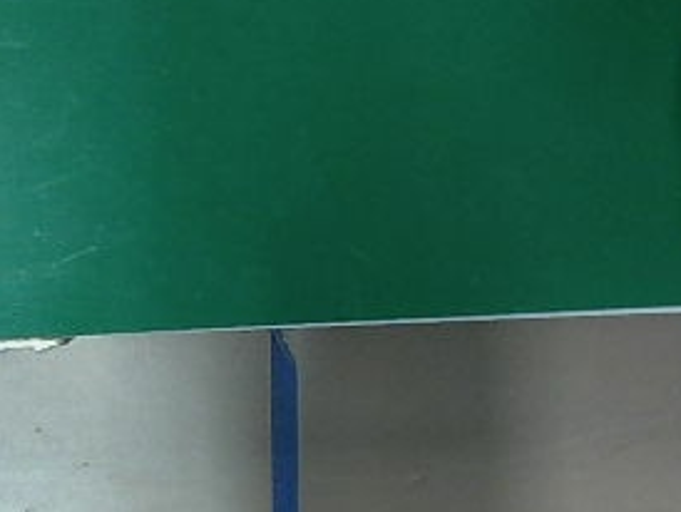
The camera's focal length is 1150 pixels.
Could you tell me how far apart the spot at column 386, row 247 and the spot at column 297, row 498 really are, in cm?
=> 12.4
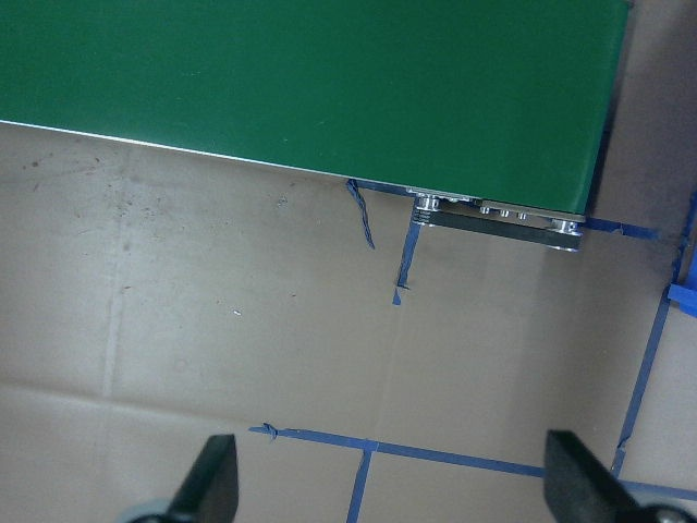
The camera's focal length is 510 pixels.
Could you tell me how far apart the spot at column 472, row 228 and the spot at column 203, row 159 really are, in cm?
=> 23.3
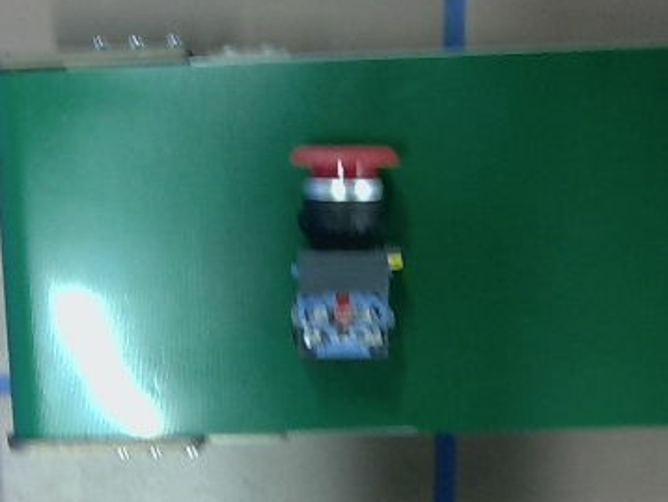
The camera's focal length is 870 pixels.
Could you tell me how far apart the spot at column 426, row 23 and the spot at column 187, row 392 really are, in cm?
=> 19.7
